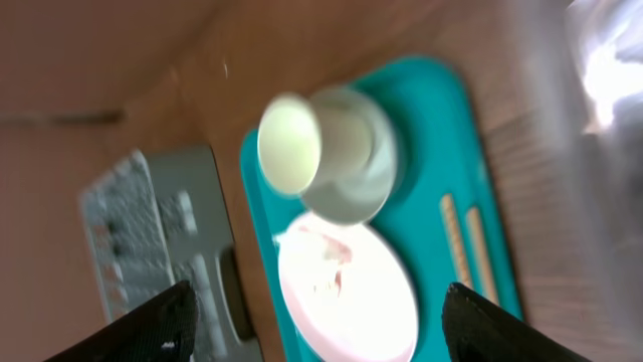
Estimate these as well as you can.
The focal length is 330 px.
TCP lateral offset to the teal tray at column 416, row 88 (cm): right: 8.1
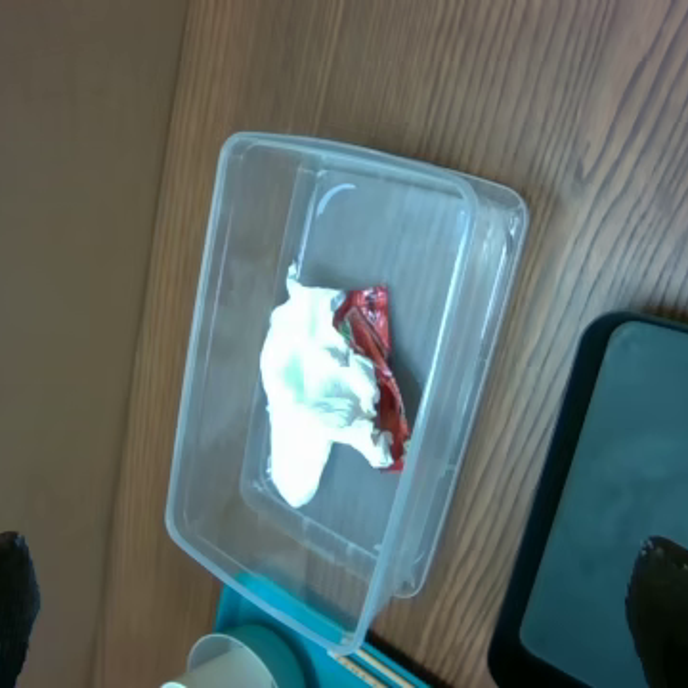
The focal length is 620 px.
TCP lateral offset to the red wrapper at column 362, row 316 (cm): right: 2.2
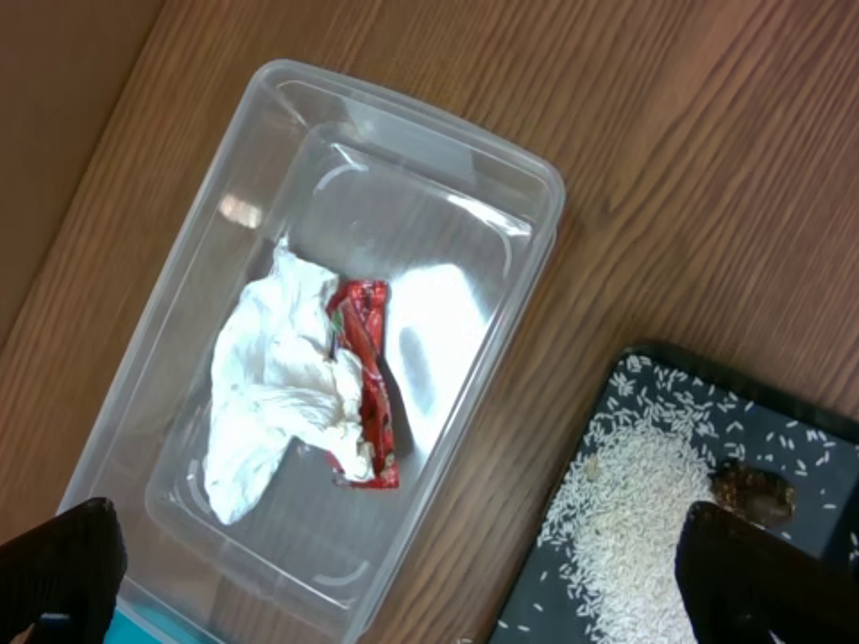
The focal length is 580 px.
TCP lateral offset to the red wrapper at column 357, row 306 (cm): left: 2.9
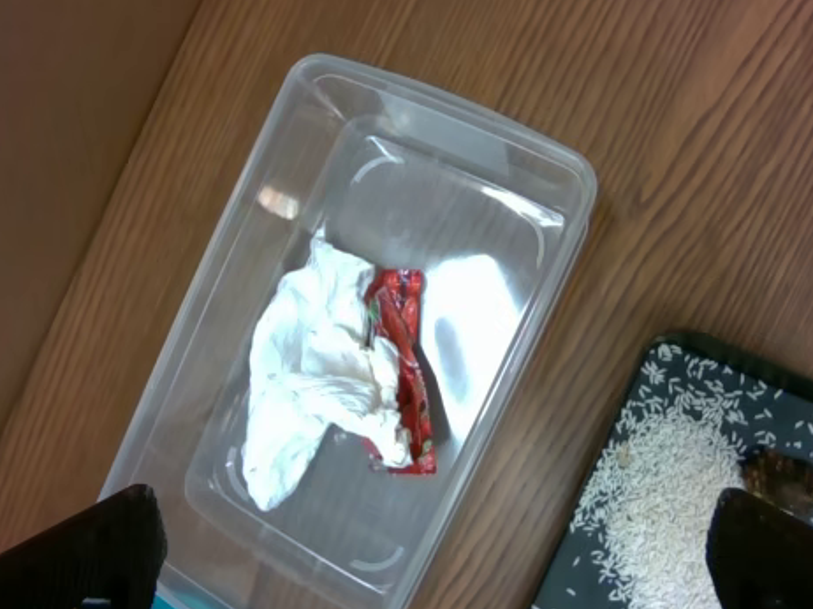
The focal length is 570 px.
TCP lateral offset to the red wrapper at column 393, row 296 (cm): left: 2.9
